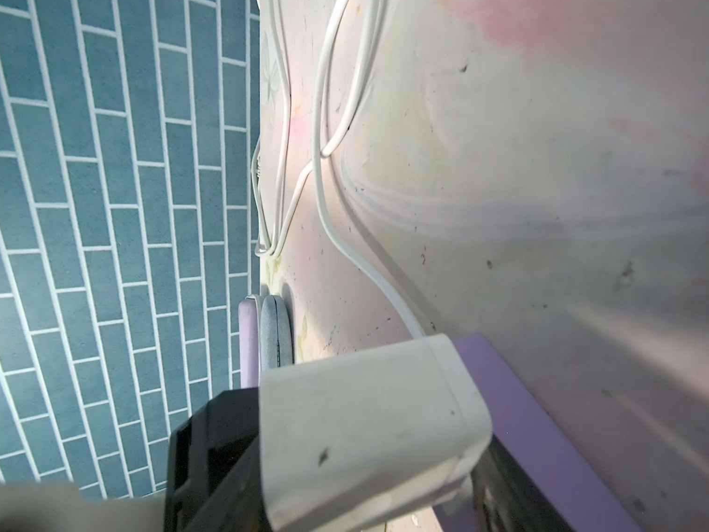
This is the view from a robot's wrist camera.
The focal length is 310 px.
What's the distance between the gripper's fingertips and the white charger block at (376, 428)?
Around 33 millimeters
